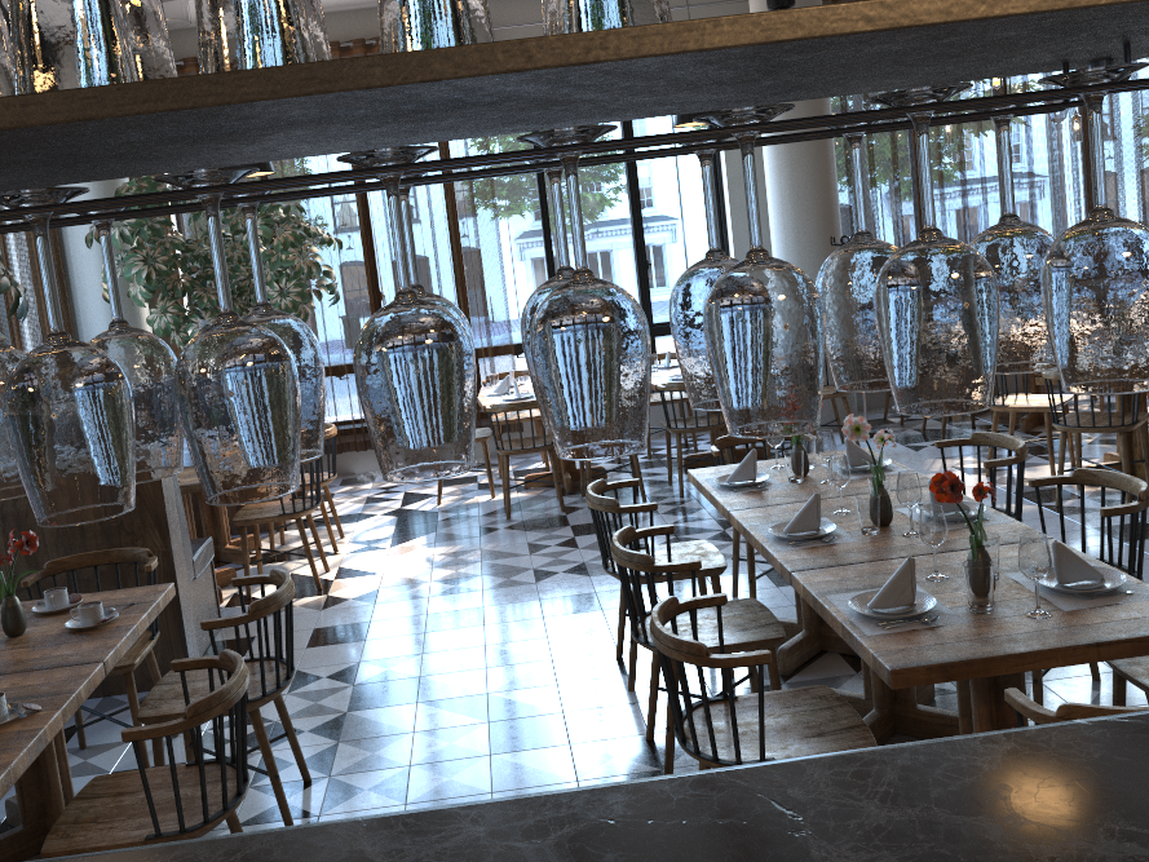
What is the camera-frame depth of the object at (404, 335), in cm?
76.4
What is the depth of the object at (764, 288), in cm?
77.2
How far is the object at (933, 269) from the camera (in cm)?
77.6
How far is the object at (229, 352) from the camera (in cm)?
75.9
